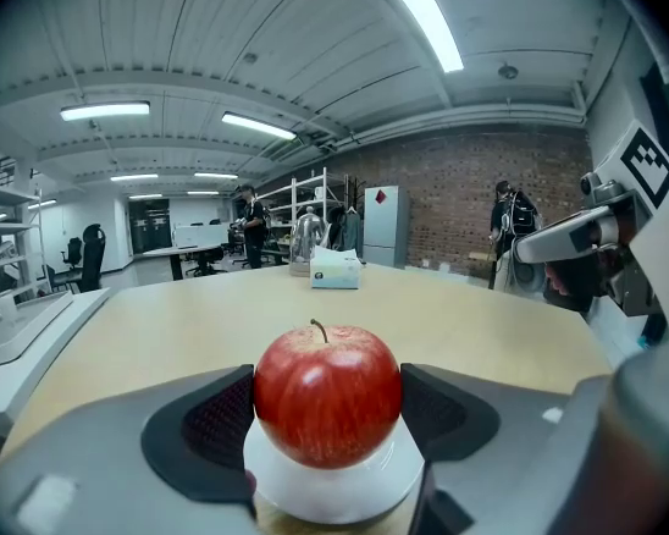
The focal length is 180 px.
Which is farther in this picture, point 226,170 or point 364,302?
point 226,170

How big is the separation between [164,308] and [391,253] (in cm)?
253.2

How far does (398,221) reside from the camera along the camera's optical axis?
246.9cm

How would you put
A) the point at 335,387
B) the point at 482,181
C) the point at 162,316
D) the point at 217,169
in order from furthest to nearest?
1. the point at 217,169
2. the point at 482,181
3. the point at 162,316
4. the point at 335,387

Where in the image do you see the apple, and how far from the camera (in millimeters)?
(327, 395), 57 millimeters

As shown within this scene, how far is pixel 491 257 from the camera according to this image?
1.573 meters

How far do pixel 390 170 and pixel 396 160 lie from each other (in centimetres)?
19.2

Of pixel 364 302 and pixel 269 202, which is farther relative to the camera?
pixel 269 202

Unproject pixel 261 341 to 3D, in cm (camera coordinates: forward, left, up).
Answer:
(24.9, 10.8, -11.0)

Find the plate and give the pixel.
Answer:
[335, 495]

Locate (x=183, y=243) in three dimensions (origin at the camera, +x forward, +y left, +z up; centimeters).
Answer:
(180.8, 178.7, 31.1)

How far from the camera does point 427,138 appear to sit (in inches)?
94.54

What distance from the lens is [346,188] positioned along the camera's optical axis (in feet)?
11.501

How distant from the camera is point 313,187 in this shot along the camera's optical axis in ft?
12.324

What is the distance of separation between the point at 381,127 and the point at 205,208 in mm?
5170

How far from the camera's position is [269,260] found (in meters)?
4.745

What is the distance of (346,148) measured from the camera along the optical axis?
3.195 meters

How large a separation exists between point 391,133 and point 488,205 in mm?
1792

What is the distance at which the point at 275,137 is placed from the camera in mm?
3326
